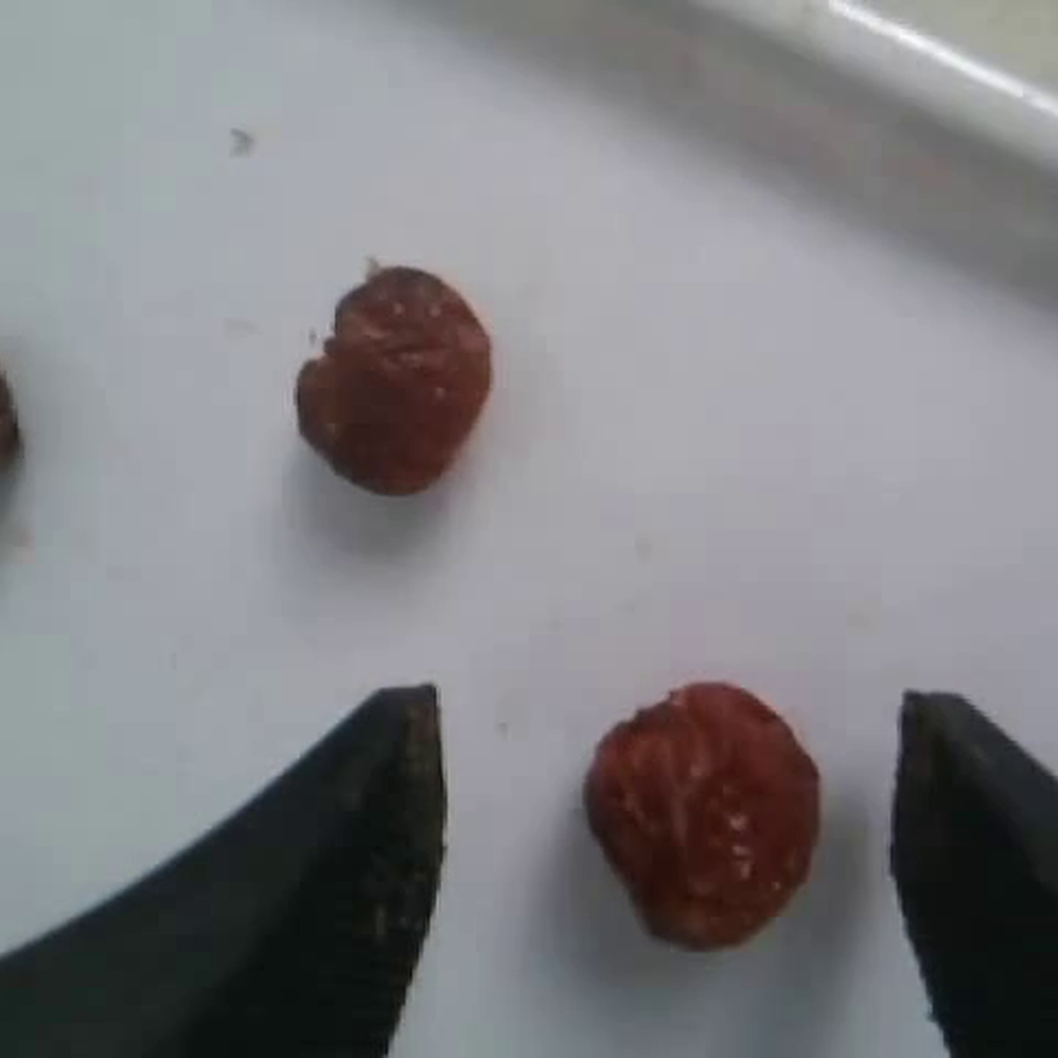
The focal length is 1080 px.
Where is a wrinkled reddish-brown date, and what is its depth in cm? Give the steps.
Position in the image: (702, 794)
Endpoints: (651, 707), (771, 918)
Span in pixels = sqrt((771 - 651)^2 + (918 - 707)^2) = 243 px
Actual span ≈ 2.6 cm
Distance = focal length * actual span / span in pixels = 1080 * 2.6 / 243 = 11.6 cm
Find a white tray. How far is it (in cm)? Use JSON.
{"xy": [882, 402], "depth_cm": 12.9}
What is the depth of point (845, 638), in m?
0.134
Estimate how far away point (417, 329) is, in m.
0.115
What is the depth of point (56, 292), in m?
0.139
